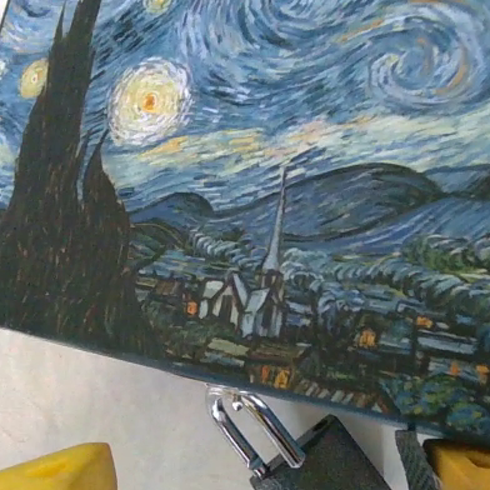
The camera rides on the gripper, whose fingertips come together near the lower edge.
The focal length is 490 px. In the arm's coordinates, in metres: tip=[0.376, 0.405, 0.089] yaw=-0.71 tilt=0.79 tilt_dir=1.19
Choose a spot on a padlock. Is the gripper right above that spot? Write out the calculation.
Padlock: at (321, 488)
Going straight down, the gripper lands at: (318, 454)
Offset right in the image ≈ 0.001 m
Offset up in the image ≈ -0.009 m
Image right, in the arm's axes = (cos(yaw), sin(yaw)) = (cos(-0.71), sin(-0.71)) = (0.758, -0.652)
Image up, in the arm's axes = (-sin(yaw), cos(yaw)) = (0.652, 0.758)
Move = offset right × image right + offset up × image up = 0.001 × (0.758, -0.652) + (-0.009) × (0.652, 0.758) = (-0.005, -0.007) m
Target = tip + move = (0.376, 0.405) + (-0.005, -0.007) = (0.371, 0.398) m
Distance to move = √((-0.005)² + (-0.007)²) = 0.009 m
Lined up (within 0.02 m)? 0.009 < 0.02, so yes
